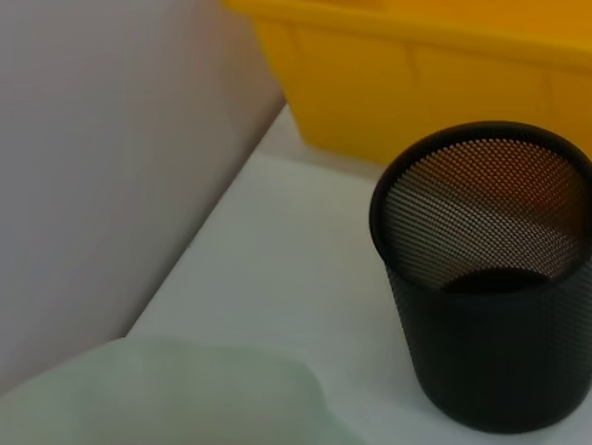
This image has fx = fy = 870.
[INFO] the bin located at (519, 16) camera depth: 48.3 centimetres.
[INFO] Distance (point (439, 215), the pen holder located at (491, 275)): 5.2 centimetres.
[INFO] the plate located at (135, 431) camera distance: 37.0 centimetres.
